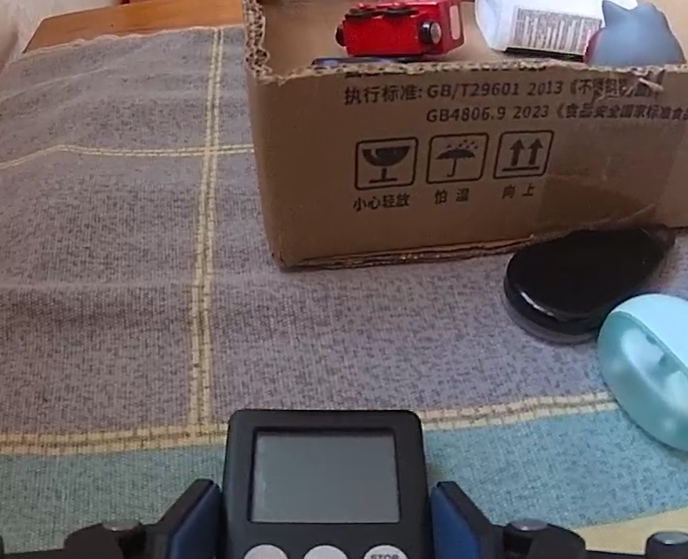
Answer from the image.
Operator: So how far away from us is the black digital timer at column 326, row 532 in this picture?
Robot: 14.0 centimetres.
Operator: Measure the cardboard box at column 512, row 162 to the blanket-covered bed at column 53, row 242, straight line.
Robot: 17.1 centimetres.
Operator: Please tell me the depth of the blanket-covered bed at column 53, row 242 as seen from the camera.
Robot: 23.6 centimetres.
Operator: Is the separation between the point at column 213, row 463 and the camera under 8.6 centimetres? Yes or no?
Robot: No.
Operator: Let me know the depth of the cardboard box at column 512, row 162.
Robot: 21.7 centimetres.
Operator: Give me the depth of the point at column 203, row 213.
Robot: 25.7 centimetres.
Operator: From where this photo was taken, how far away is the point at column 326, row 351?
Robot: 21.2 centimetres.
